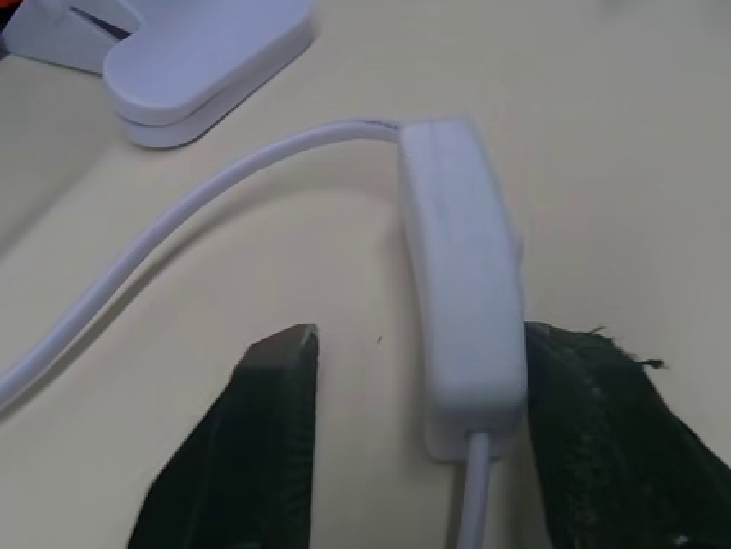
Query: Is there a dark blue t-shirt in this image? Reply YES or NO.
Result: NO
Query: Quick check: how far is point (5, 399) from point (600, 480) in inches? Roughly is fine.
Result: 4
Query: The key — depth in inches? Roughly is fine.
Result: not in view
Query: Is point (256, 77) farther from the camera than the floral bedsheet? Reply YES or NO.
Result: not in frame
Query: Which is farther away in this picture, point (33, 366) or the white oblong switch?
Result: point (33, 366)
